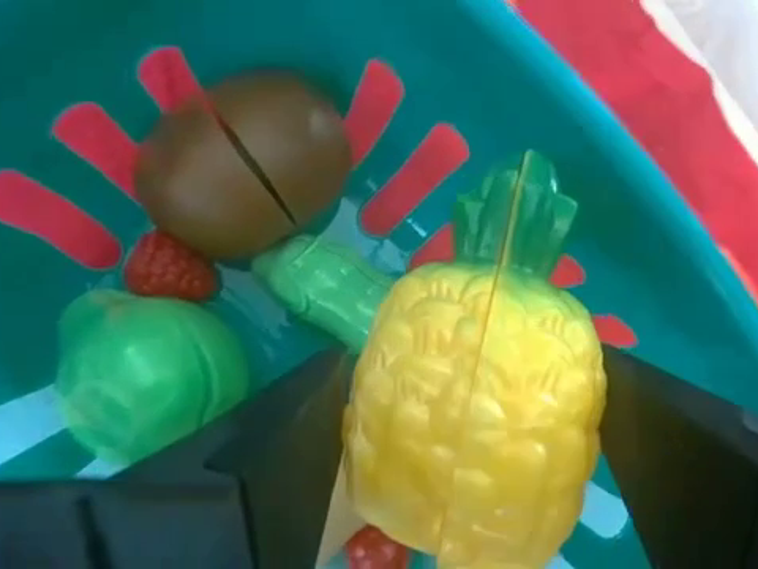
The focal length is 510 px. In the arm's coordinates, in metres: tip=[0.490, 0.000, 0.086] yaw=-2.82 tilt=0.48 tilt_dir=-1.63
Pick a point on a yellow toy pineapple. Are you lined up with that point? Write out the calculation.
Yellow toy pineapple: at (471, 418)
Spot straight below the gripper: (480, 369)
Error right in the image ≈ -0.008 m
Error up in the image ≈ -0.006 m
Image right, in the arm's axes = (cos(yaw), sin(yaw)) = (cos(-2.82), sin(-2.82)) = (-0.949, -0.316)
Image up, in the arm's axes = (-sin(yaw), cos(yaw)) = (0.316, -0.949)
Move = error right × image right + error up × image up = -0.008 × (-0.949, -0.316) + (-0.006) × (0.316, -0.949) = (0.006, 0.008) m
New position = tip + move = (0.490, 0.000) + (0.006, 0.008) = (0.496, 0.008) m
Length of the move = √(0.006² + 0.008²) = 0.010 m
Lined up (within 0.02 m)? 0.010 < 0.02, so yes
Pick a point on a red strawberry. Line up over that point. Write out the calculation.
Red strawberry: at (169, 271)
Spot straight below the gripper: (480, 369)
Error right in the image ≈ -0.084 m
Error up in the image ≈ 0.027 m
Image right, in the arm's axes = (cos(yaw), sin(yaw)) = (cos(-2.82), sin(-2.82)) = (-0.949, -0.316)
Image up, in the arm's axes = (-sin(yaw), cos(yaw)) = (0.316, -0.949)
Move = error right × image right + error up × image up = -0.084 × (-0.949, -0.316) + 0.027 × (0.316, -0.949) = (0.088, 0.001) m
New position = tip + move = (0.490, 0.000) + (0.088, 0.001) = (0.578, 0.001) m
Length of the move = √(0.088² + 0.001²) = 0.088 m
Lined up before moving (within 0.02 m)? 0.088 ≥ 0.02, so no
